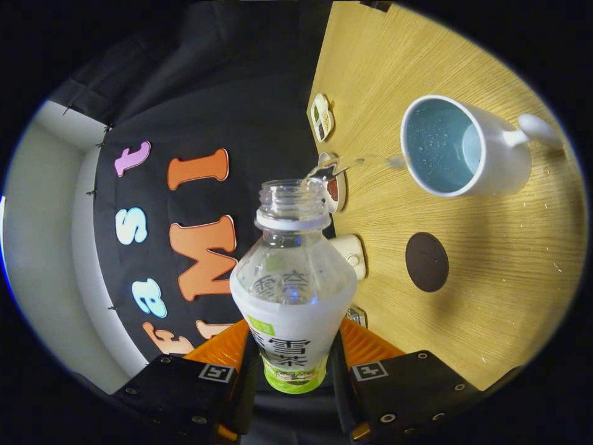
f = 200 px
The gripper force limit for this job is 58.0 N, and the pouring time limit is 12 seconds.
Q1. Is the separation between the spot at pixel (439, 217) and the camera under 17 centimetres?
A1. No.

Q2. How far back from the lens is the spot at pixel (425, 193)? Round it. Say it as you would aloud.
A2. Twenty-six centimetres.

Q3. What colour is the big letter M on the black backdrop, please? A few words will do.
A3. Orange-red

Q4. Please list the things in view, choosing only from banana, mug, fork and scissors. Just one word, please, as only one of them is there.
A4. Mug

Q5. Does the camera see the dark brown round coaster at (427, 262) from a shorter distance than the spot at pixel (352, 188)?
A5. Yes.

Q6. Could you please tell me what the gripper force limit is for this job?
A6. The gripper force limit is 58.0 N.

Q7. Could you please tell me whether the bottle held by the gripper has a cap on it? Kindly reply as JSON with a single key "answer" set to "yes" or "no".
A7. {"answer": "no"}

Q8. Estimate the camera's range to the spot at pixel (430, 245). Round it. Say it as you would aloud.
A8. Twenty-six centimetres.

